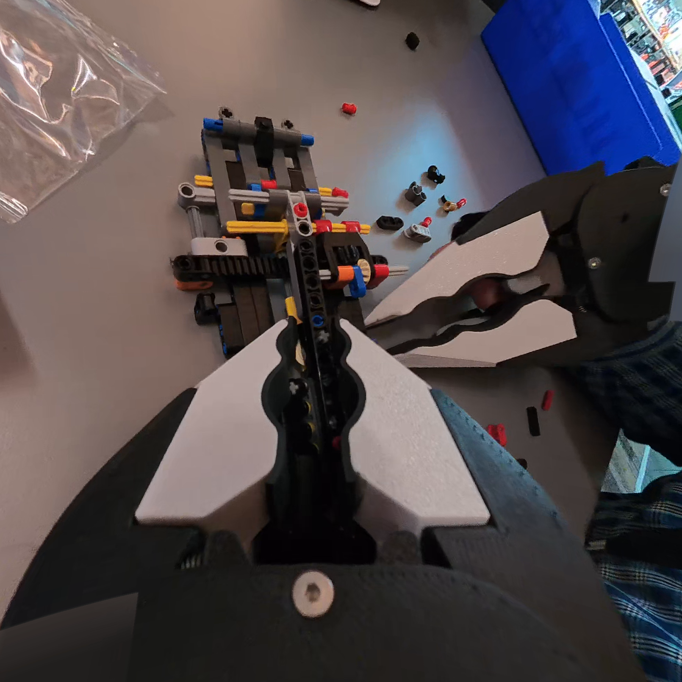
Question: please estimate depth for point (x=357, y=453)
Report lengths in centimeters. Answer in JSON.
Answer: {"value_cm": 7.5}

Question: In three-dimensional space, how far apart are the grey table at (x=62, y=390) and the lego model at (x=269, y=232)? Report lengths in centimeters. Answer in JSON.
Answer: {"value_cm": 9.8}

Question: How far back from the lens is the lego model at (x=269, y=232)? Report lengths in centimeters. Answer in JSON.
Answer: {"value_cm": 14.8}

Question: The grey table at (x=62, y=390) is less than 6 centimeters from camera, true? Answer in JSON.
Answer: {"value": false}

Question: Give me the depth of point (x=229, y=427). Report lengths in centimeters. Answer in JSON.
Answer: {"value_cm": 7.9}

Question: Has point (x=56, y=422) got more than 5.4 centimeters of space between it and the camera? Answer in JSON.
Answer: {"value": true}

